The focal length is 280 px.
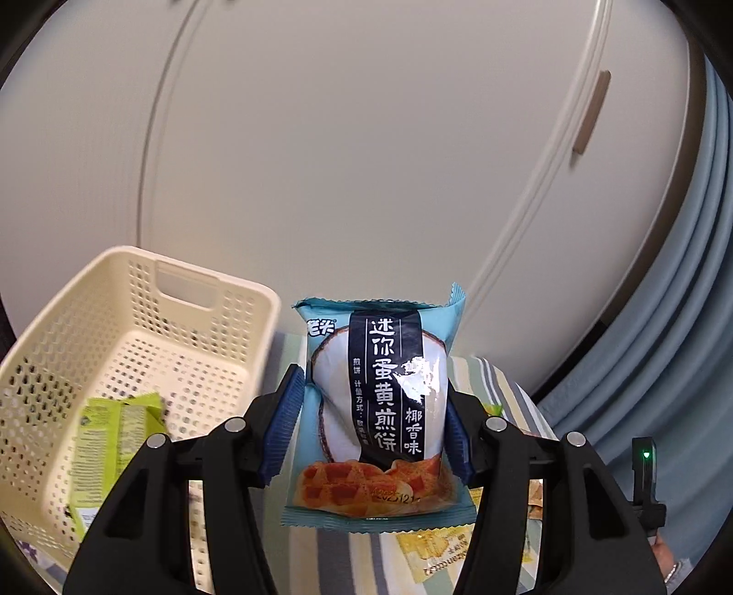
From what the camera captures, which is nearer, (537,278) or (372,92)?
(372,92)

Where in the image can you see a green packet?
[115, 440]

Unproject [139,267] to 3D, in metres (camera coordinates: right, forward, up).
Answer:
(-0.224, 0.216, 0.033)

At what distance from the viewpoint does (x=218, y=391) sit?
0.838 ft

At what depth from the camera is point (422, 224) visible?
31.8 cm

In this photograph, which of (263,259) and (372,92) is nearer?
(372,92)

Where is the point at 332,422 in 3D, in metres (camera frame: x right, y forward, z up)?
(-0.011, 0.093, -0.044)

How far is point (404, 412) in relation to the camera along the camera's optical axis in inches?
3.39

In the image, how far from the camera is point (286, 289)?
0.34 m

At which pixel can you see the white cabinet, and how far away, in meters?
(367, 160), 0.261 meters

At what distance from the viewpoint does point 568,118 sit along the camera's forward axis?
0.811ft

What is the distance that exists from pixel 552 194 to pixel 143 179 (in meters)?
0.52

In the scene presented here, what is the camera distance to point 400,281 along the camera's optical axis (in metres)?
0.36

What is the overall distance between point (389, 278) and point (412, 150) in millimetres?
160

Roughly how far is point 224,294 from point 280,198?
0.11 m

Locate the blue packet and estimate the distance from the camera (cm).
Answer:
(378, 408), 8.8 cm

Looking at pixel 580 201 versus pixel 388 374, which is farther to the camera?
pixel 580 201

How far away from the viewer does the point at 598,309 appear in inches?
21.23

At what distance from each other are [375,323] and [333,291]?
25.6 centimetres

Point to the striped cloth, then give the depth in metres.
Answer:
(497, 380), 0.471 metres

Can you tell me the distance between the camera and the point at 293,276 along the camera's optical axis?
0.33 metres
